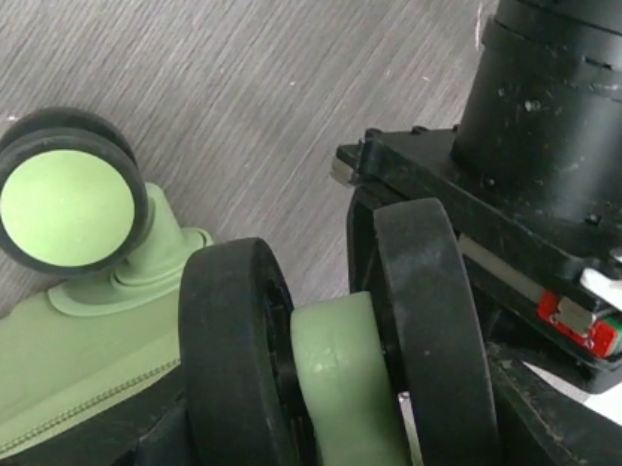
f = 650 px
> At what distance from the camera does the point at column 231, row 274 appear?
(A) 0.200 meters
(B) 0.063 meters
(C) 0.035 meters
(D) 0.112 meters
D
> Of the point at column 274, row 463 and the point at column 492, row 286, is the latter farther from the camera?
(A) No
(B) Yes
B
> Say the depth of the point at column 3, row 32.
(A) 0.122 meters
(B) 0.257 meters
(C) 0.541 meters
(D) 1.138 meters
B
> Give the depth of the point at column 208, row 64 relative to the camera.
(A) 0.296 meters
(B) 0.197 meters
A
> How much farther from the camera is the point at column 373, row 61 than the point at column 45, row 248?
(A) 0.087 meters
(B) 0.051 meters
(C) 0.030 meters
A
